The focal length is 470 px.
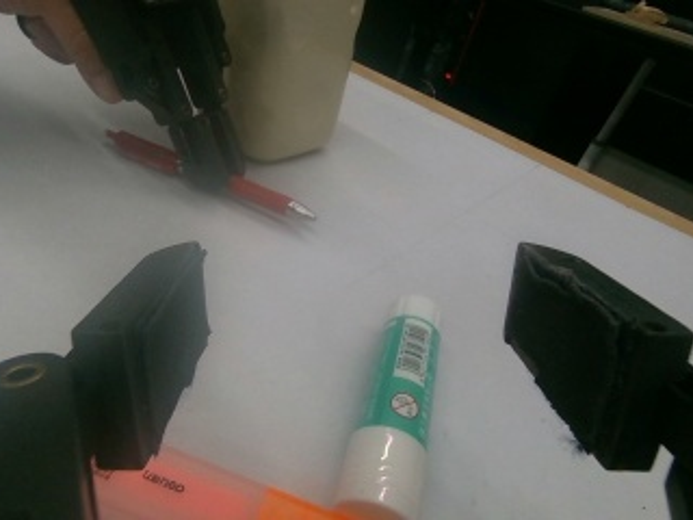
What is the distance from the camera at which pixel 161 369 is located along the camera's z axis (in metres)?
0.07

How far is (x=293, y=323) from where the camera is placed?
21.0cm

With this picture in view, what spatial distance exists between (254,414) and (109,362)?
114mm

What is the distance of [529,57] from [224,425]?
1741 millimetres

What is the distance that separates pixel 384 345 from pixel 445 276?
0.09 metres

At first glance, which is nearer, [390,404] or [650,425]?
[650,425]

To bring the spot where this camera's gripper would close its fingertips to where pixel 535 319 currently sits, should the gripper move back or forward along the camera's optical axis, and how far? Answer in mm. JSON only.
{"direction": "back", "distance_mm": 21}

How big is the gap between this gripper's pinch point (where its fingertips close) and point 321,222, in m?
0.17

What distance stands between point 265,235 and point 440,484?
149mm

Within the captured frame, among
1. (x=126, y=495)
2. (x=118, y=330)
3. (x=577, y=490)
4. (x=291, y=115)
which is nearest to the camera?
(x=118, y=330)

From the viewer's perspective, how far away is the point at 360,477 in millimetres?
137

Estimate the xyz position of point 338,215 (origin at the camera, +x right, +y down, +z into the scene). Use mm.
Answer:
(-5, -27, 288)

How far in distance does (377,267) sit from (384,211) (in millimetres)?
60

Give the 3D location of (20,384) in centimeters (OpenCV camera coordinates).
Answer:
(-4.2, 1.6, 5.8)

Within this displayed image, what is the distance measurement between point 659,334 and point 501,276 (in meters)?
0.21

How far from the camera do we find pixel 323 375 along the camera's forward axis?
191mm

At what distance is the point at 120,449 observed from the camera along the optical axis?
6.7cm

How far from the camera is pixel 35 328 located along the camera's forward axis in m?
0.17

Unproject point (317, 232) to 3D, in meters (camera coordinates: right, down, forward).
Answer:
(-0.017, -0.015, 0.269)

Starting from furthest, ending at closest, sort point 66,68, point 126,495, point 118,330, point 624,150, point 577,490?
point 624,150 → point 66,68 → point 577,490 → point 126,495 → point 118,330

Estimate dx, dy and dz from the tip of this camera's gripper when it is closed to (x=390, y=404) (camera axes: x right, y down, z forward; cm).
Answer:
(1.2, 4.1, 4.4)

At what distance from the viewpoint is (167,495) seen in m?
0.13

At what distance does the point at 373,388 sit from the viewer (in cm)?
16.6

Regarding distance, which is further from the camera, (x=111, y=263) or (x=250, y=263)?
(x=250, y=263)

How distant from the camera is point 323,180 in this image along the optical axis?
0.32m

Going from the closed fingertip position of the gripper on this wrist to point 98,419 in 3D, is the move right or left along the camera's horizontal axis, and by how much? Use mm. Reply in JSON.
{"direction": "left", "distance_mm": 38}

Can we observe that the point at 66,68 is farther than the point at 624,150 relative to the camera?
No
